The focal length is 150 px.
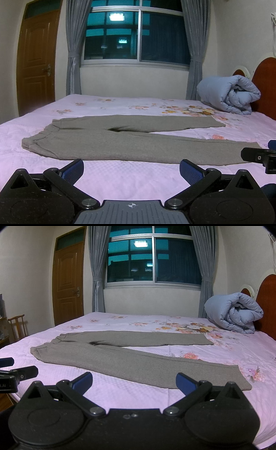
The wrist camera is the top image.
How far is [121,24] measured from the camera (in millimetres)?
1893

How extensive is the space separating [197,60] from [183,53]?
0.250 m

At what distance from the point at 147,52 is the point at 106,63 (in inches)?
23.83

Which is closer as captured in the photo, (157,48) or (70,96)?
(70,96)

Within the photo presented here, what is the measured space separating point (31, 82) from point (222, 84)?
8.382ft

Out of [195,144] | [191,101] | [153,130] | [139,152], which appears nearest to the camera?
[139,152]

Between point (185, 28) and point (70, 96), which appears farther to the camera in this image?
point (185, 28)

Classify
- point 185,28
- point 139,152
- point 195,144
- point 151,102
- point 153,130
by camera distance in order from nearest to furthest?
point 139,152 < point 195,144 < point 153,130 < point 151,102 < point 185,28

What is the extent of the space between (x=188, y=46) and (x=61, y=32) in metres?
1.899

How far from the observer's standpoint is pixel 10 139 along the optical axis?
391 millimetres

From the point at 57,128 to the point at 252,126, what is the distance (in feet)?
3.674

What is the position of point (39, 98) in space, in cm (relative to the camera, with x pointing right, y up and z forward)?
(-153.8, 24.6, 192.9)

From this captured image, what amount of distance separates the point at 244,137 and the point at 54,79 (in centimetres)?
227.6

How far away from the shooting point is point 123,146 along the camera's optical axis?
42.4 centimetres

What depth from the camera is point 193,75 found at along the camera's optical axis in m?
1.947

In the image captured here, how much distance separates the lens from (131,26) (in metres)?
1.910

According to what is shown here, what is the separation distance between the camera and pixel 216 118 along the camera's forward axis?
84.6cm

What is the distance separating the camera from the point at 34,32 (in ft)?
5.532

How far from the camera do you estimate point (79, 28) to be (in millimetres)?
1654

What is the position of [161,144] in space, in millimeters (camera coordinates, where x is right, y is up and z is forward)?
(72, -98, 443)

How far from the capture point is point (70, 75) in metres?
1.764

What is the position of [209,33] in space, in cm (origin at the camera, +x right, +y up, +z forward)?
(114.1, 126.9, 187.7)
